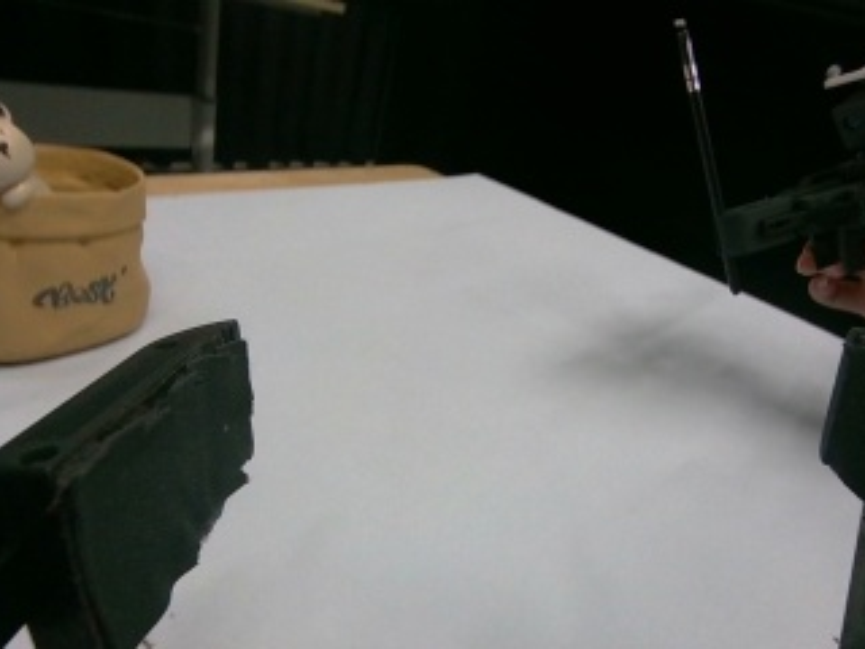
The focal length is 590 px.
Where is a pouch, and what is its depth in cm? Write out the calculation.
Pixel: (36, 271)
Opposite edges: (23, 129), (46, 358)
Apparent size = √((46 − 23)² + (358 − 129)²) = 230 px
Actual size ≈ 9.7 cm
Depth = focal length × actual size / apparent size = 590 × 9.7 / 230 = 24.9 cm
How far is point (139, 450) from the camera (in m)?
0.06
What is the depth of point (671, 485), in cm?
30.1
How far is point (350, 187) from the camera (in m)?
0.59
